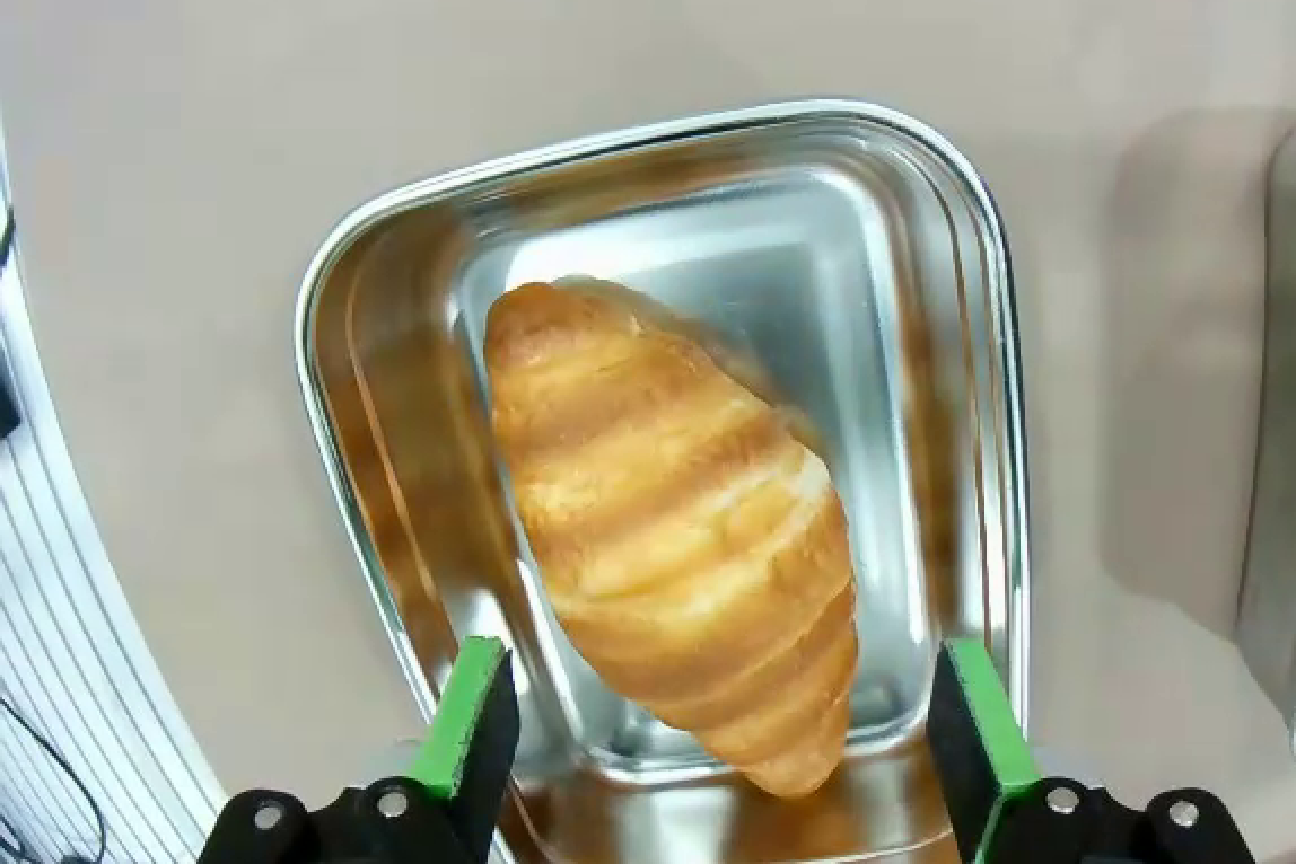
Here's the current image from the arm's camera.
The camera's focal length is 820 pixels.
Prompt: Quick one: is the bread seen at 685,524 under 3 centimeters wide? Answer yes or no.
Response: No.

